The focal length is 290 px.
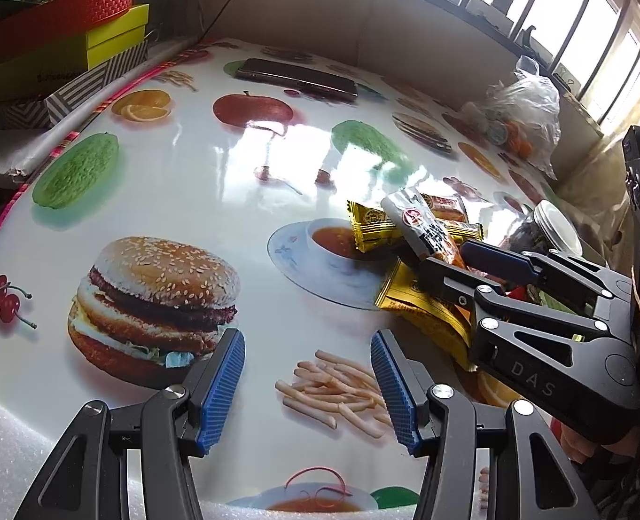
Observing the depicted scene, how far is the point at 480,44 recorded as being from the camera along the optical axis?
416 mm

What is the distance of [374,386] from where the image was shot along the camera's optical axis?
0.142 m

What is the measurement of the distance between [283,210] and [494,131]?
50.4 centimetres

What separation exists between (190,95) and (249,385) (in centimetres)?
29.0

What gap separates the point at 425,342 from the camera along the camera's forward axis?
0.540 ft

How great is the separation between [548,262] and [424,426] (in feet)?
0.460

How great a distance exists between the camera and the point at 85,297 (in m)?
0.117

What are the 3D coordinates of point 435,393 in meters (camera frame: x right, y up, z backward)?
(0.035, -0.040, -0.075)

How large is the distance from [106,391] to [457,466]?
142 millimetres

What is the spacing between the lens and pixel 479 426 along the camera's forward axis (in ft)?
0.213

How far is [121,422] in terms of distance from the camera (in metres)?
0.060

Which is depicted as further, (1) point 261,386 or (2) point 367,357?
(2) point 367,357

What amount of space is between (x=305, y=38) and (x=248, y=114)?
34.9 cm

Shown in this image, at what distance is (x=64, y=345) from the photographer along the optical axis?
3.93 inches

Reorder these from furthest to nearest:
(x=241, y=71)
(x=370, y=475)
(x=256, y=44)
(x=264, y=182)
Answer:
(x=256, y=44), (x=241, y=71), (x=264, y=182), (x=370, y=475)

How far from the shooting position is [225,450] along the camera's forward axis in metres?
0.103

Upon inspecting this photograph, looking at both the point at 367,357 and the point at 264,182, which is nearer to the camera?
the point at 367,357

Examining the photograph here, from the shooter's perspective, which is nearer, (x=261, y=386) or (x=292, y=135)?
(x=261, y=386)

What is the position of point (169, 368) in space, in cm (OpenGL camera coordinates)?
(-7.0, -5.1, -11.6)

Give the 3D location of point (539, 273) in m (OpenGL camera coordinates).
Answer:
(0.134, -0.008, -0.139)

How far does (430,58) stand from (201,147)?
52.9cm

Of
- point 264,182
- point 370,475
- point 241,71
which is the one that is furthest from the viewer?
point 241,71

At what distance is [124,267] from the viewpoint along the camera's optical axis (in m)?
0.134
